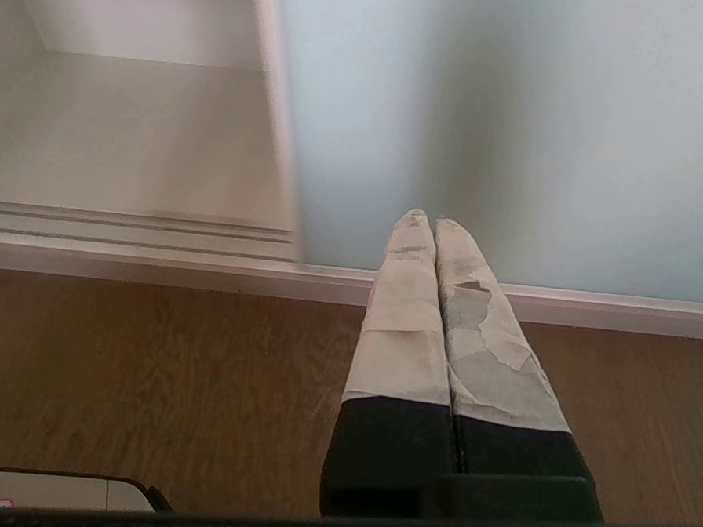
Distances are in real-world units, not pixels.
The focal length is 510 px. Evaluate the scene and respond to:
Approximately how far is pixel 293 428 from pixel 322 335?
159 mm

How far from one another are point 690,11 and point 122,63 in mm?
1143

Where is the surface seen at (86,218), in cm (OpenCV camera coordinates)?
(-45.8, -7.9, 89.8)

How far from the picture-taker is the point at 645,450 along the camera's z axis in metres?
0.736

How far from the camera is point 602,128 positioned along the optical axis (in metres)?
0.577

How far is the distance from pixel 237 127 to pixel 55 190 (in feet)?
1.155

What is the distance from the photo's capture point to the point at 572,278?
80.7 cm

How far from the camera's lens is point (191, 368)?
807 mm

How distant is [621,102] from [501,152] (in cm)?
14.7

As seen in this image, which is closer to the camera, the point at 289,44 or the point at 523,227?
the point at 289,44

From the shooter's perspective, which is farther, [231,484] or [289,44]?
[231,484]

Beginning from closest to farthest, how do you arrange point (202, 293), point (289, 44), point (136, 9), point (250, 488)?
point (289, 44)
point (250, 488)
point (202, 293)
point (136, 9)

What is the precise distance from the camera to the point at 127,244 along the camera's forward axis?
86.6cm

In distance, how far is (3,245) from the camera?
87.1cm

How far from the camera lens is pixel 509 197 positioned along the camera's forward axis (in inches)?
27.26

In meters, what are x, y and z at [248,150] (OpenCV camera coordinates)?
(-0.202, -0.222, 1.005)

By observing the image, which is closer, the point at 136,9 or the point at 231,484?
the point at 231,484

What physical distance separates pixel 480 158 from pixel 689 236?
0.333 m

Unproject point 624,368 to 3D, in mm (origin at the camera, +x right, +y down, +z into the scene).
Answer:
(455, 174, 812)

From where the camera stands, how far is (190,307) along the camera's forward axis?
2.872ft

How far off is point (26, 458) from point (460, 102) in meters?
0.751

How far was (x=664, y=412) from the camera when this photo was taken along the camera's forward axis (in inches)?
30.34

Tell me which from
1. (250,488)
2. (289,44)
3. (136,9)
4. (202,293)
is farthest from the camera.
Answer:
(136,9)
